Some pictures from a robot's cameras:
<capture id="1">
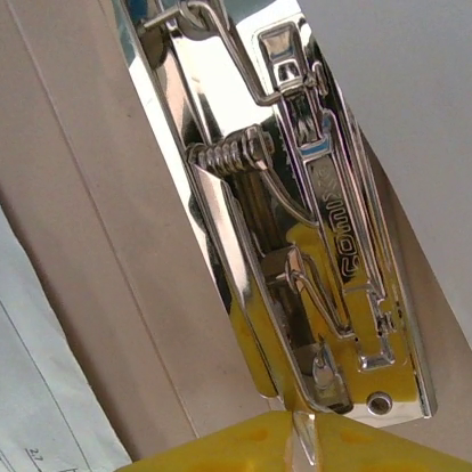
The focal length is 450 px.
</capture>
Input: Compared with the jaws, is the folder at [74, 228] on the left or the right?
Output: left
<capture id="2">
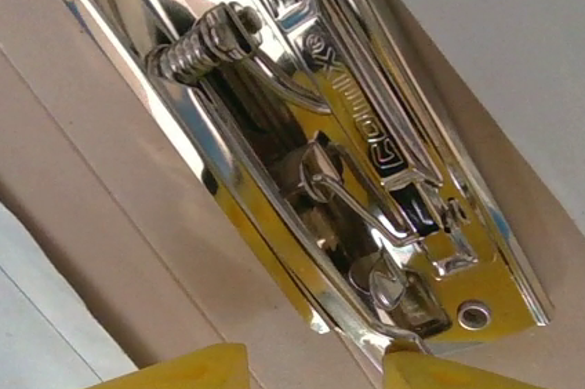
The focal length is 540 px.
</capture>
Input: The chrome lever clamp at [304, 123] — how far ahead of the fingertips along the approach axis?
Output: around 0.9 cm
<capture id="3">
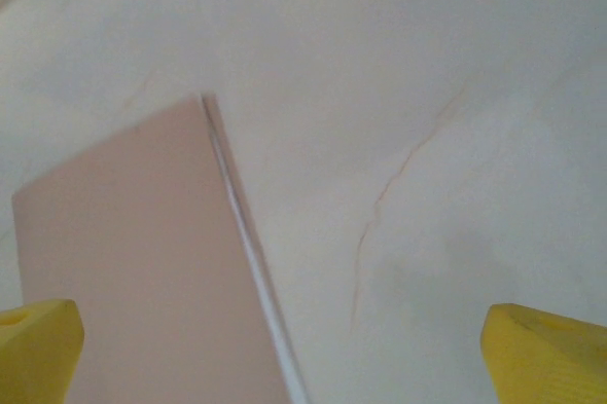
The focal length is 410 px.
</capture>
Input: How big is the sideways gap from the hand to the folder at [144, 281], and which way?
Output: left 11.6 cm
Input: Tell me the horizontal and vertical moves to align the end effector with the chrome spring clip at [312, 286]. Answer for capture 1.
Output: right 0.1 cm, up 2.8 cm
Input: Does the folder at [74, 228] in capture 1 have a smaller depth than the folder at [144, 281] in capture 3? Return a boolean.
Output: true
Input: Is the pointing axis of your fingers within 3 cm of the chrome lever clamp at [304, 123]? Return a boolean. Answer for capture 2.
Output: false
